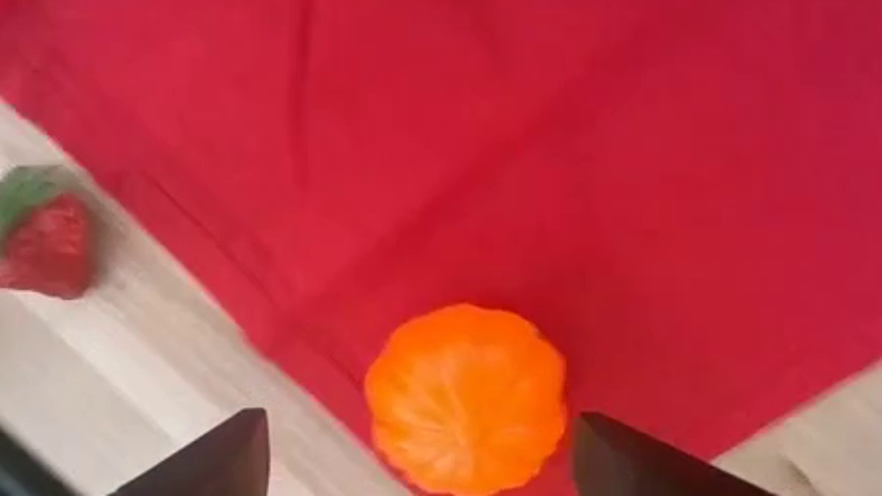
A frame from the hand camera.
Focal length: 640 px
**Question:** Keeping the orange fruit located at x=465, y=373 where it is, which way must the strawberry located at x=20, y=232 be moved to reach it, right or left?
**Answer:** right

**Question:** Would moving the gripper ahead by 87mm carry its fingertips past the orange fruit located at x=465, y=373? (Y/N)
**Answer:** Y

**Question:** To steer the gripper toward the strawberry located at x=20, y=232, which vertical direction in the image is correct?
**Answer:** up

**Question:** In screen terms, is the strawberry located at x=20, y=232 up or down from the orange fruit located at x=465, y=373?
**Answer:** up

